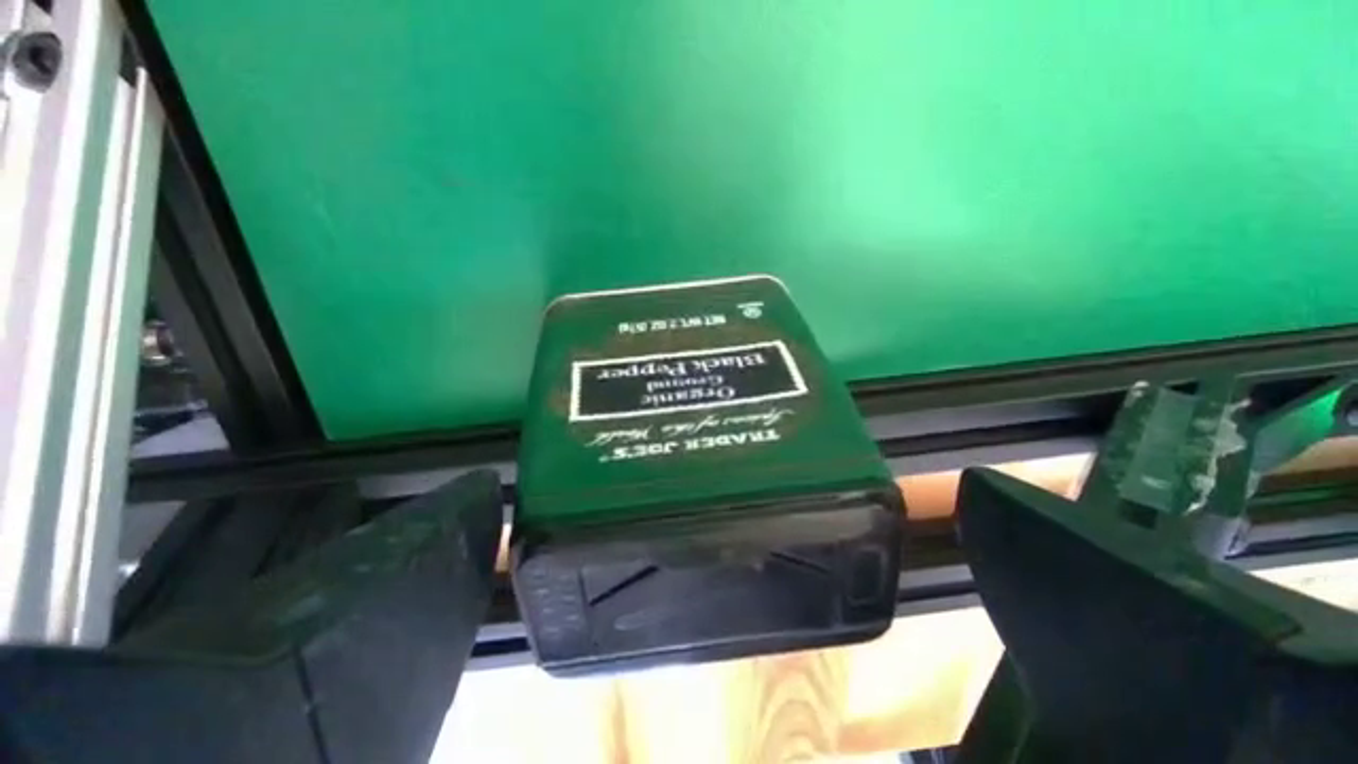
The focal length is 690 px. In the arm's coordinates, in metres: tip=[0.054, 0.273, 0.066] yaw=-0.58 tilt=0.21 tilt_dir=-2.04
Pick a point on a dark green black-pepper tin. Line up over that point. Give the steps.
Dark green black-pepper tin: at (701, 478)
Going straight down, the gripper lands at: (744, 500)
Error right in the image ~ -0.007 m
Error up in the image ~ 0.006 m
Image right, in the arm's axes = (cos(yaw), sin(yaw)) = (cos(-0.58), sin(-0.58)) = (0.836, -0.548)
Image up, in the arm's axes = (-sin(yaw), cos(yaw)) = (0.548, 0.836)
Move = error right * image right + error up * image up = -0.007 * (0.836, -0.548) + 0.006 * (0.548, 0.836) = (-0.003, 0.009) m
Goal = tip + move = (0.054, 0.273) + (-0.003, 0.009) = (0.051, 0.282) m
Length of the move = sqrt((-0.003)**2 + 0.009**2) = 0.009 m
Lined up to begin with (within 0.02 m)? 0.009 < 0.02, so yes
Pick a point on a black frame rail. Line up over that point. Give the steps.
Black frame rail: at (236, 404)
Going straight down, the gripper lands at: (744, 500)
Error right in the image ~ -0.120 m
Error up in the image ~ -0.023 m (as if seen from straight overhead; perspective puts the point's pixel above the landing spot)
Image right, in the arm's axes = (cos(yaw), sin(yaw)) = (cos(-0.58), sin(-0.58)) = (0.836, -0.548)
Image up, in the arm's axes = (-sin(yaw), cos(yaw)) = (0.548, 0.836)
Move = error right * image right + error up * image up = -0.120 * (0.836, -0.548) + (-0.023) * (0.548, 0.836) = (-0.113, 0.047) m
Goal = tip + move = (0.054, 0.273) + (-0.113, 0.047) = (-0.059, 0.320) m
Length of the move = sqrt((-0.113)**2 + 0.047**2) = 0.122 m
Lined up to begin with (within 0.02 m)? 0.122 >= 0.02, so no
